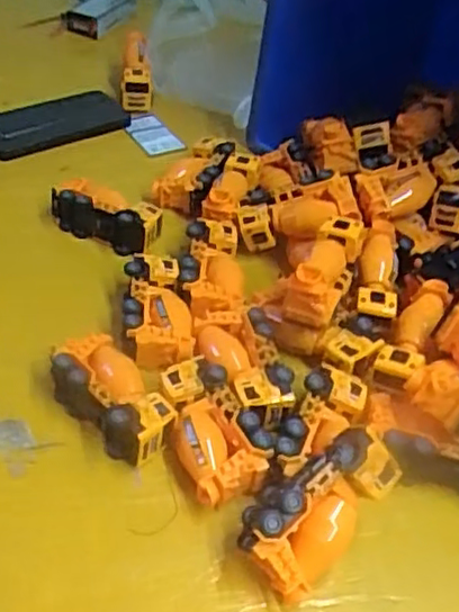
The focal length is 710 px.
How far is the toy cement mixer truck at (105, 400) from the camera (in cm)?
51.0
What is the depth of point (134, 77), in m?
0.848
